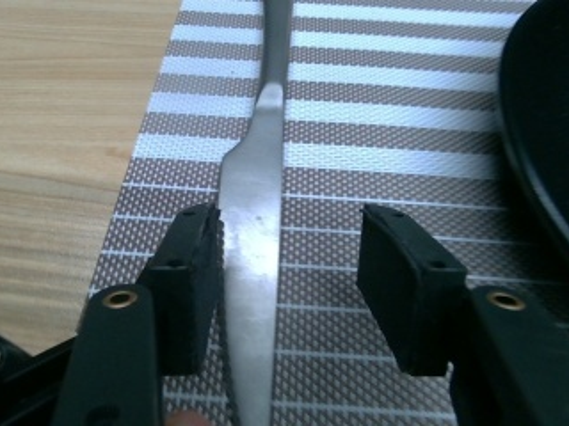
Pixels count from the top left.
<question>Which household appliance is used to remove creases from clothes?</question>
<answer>an iron</answer>
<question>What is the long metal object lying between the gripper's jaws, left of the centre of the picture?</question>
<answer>knife</answer>
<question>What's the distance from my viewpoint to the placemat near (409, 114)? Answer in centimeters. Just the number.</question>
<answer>15.3</answer>
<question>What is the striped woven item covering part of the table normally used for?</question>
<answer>protecting the table during meals</answer>
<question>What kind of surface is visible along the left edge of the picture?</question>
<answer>light wooden tabletop</answer>
